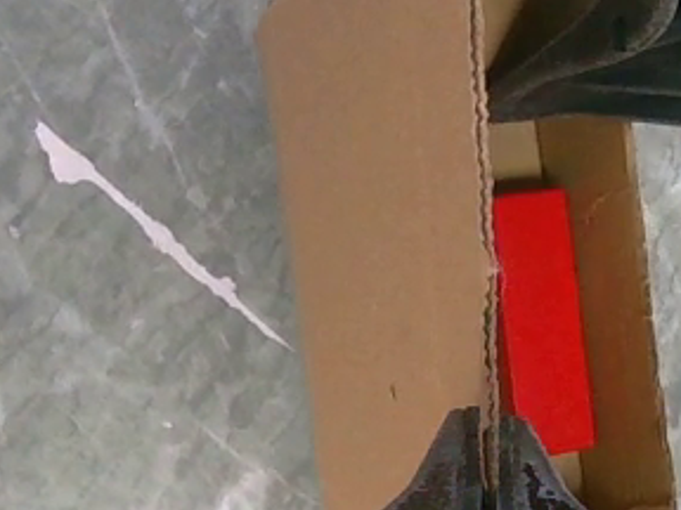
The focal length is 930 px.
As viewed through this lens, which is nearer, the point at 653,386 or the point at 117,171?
the point at 653,386

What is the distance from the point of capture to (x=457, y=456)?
11.4 cm

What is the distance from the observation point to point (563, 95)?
26.0cm

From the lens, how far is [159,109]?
12.14 inches

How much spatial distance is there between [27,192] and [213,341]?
0.233 feet

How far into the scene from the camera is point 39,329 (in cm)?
29.8

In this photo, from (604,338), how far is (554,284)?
24 mm

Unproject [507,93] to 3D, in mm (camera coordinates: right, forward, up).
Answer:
(47, 260, 45)

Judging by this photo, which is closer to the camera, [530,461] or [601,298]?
[530,461]

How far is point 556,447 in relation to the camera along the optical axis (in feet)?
0.941

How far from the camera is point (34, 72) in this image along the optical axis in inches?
12.03

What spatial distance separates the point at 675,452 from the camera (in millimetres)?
316

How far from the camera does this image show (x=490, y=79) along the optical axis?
27.5 centimetres

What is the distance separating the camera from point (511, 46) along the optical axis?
27.4 centimetres

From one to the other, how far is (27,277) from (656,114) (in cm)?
19.4

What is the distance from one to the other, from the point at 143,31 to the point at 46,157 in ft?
0.162

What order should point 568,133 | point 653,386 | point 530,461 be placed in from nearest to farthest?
point 530,461 < point 653,386 < point 568,133

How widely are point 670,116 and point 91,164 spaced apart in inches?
6.94

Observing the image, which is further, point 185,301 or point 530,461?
point 185,301

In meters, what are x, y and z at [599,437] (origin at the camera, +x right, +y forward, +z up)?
(0.084, 0.291, -0.060)

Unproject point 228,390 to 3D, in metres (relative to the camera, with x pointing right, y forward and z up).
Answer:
(-0.035, 0.302, -0.043)

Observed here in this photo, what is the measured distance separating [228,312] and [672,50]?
0.516 feet

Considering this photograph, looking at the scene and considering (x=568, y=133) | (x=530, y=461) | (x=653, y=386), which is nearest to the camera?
(x=530, y=461)
